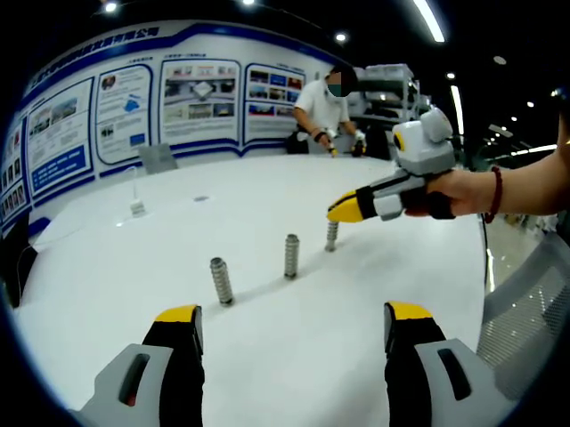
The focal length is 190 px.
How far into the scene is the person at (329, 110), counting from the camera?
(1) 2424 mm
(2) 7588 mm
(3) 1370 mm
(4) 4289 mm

(3) 1370 mm

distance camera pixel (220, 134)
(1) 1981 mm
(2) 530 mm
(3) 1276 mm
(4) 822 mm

(1) 1981 mm

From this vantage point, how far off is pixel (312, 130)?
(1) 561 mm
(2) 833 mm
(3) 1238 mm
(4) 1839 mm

(3) 1238 mm

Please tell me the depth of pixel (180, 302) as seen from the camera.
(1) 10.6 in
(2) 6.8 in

(2) 6.8 in

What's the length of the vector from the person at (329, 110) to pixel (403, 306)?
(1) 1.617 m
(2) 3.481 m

(1) 1.617 m

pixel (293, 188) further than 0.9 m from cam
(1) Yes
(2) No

(2) No

